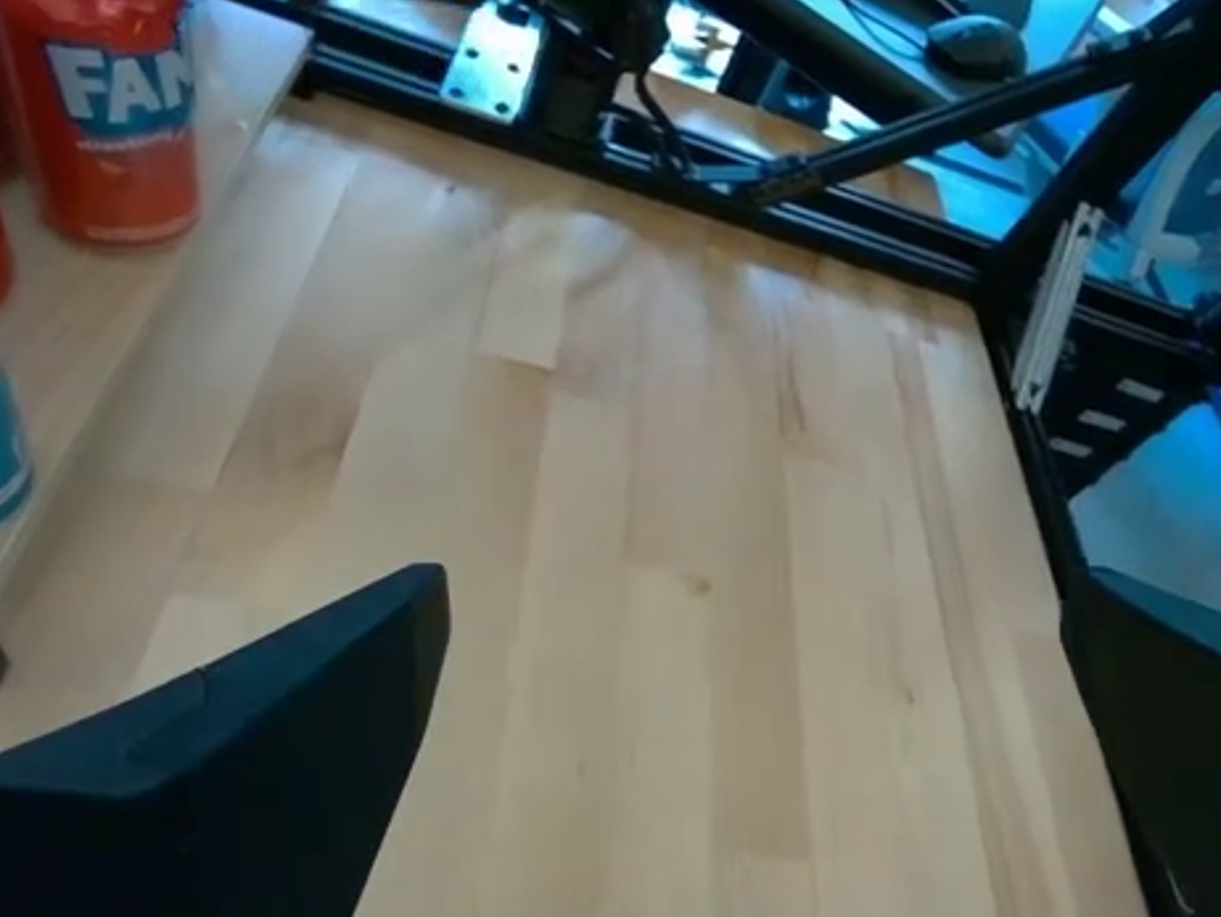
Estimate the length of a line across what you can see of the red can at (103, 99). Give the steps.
Physical size ≈ 6.4 cm
Edge pixels: (16, 111), (194, 88)
Size in the image = √((194 - 16)² + (111 - 88)²) = 179 px
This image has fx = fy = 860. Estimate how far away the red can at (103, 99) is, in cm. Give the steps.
Distance from the camera = focal length × physical size / size in the image = 860 × 6.4 / 179 = 30.7 cm
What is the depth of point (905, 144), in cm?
57.8
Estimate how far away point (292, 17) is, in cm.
56.0
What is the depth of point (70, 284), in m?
0.351
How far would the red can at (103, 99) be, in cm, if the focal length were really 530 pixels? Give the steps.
Distance from the camera = focal length × physical size / size in the image = 530 × 6.4 / 179 = 18.9 cm
